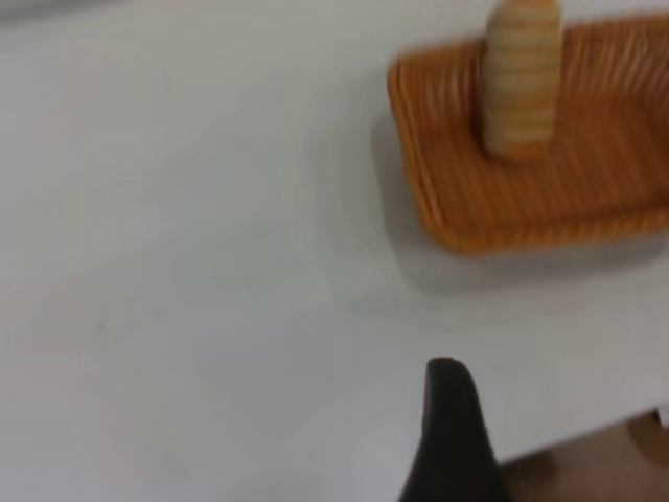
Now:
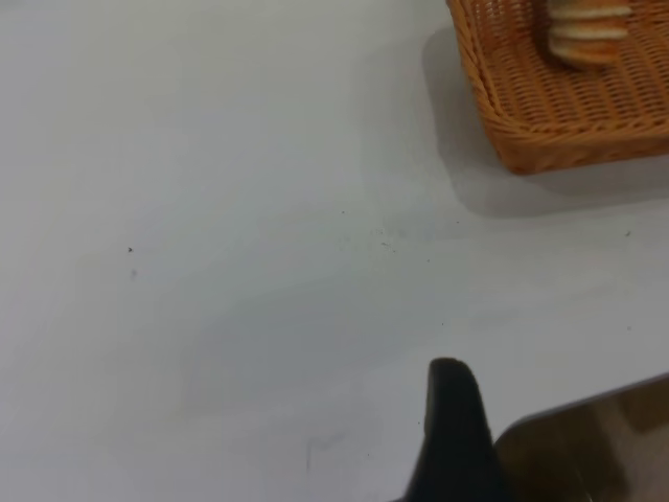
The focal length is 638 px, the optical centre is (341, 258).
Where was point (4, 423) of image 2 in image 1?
out of view
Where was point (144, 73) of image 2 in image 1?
[126, 148]
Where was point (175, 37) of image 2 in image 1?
[154, 107]
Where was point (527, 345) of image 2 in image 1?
hidden
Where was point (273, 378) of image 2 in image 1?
[254, 468]
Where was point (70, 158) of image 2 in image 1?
[56, 239]
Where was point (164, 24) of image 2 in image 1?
[143, 93]
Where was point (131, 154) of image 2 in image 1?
[115, 235]
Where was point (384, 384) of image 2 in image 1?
[354, 475]
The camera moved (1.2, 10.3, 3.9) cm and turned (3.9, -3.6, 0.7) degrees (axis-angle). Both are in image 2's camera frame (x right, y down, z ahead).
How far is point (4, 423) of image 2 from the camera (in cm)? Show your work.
Same point in image 1: out of view, so can't triangulate
Estimated depth: about 40.4 cm
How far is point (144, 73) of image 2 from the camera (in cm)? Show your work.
Same point in image 1: (126, 148)
Lens distortion: small
With the camera's turn undone = (126, 148) rotated by (-3.9, 3.6, -0.7) degrees = (170, 196)
Parallax in y = 196 - 73 = 123 px
Pixels from centre = 196 - 258 = -62 px
Depth = (focal length * move down - pixels from centre * move ahead) / parallax = (638 * 10.3 - (-62) * 3.9) / 123 = (6571.4 - (-241.8)) / 123 = 6813.2 / 123 = 55.4 cm
